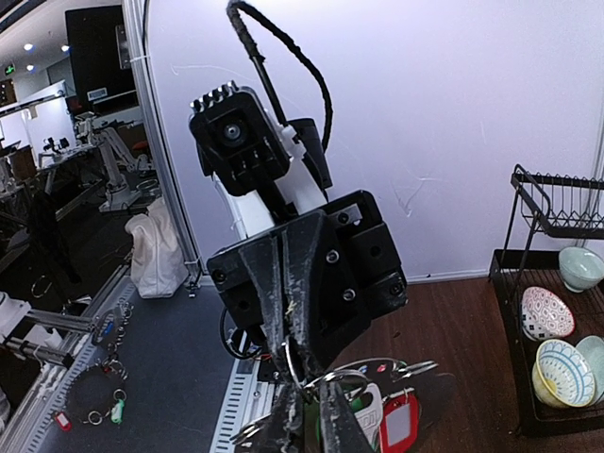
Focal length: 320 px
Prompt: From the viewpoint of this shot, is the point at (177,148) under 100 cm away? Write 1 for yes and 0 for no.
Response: 1

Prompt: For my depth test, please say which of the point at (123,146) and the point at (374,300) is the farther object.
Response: The point at (123,146)

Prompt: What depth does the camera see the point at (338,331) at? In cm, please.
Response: Approx. 12.5 cm

